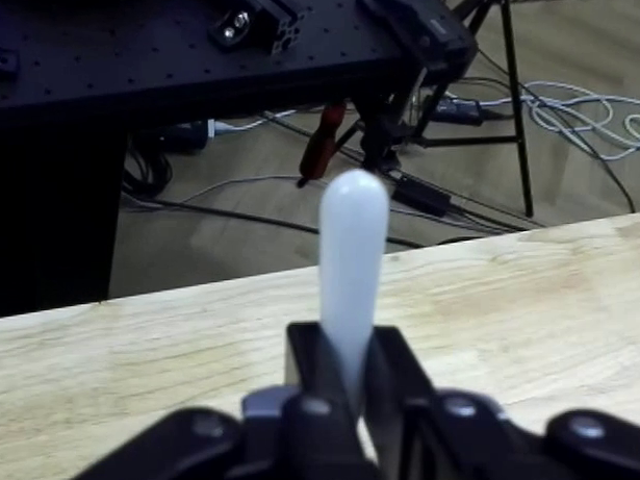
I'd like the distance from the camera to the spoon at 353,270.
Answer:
The camera is 15.9 cm from the spoon at 353,270.
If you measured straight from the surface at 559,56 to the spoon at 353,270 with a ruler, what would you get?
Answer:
I get 220.8 cm.
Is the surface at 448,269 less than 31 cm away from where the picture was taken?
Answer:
no
